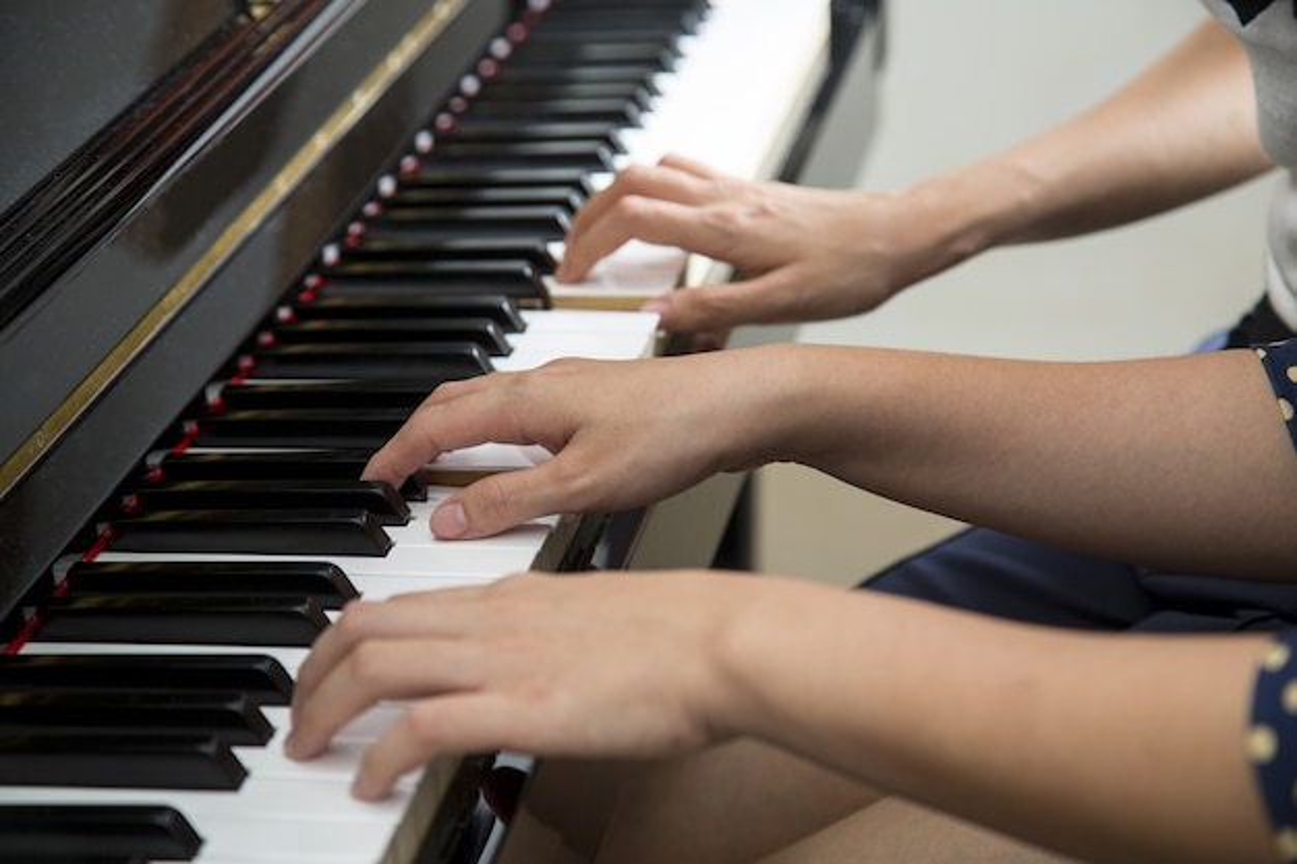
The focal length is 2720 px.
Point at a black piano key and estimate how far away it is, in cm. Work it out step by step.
Location: (181, 620)
Endpoints: (38, 620), (328, 620)
Span in pixels = 328 − 38 = 290 px
True span ≈ 9.0 cm
Distance = focal length × true span / span in pixels = 2720 × 9.0 / 290 = 84.4 cm
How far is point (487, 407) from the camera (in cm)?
87.8
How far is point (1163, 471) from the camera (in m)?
0.90
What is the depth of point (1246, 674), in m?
0.69
